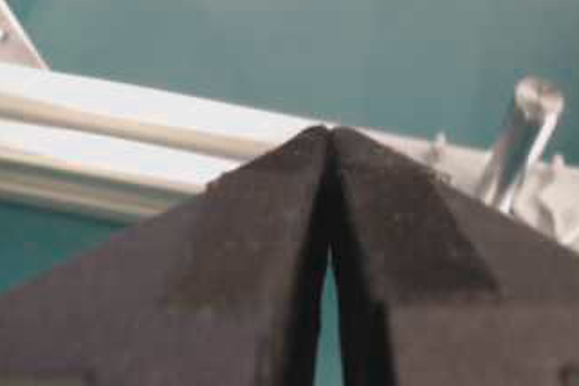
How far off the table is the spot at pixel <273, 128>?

2.5 cm.

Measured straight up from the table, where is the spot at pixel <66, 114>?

2.2 cm.

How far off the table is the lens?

31.3 cm.

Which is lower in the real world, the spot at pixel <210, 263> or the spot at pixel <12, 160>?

The spot at pixel <12, 160>.

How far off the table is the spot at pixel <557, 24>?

0.0 cm.

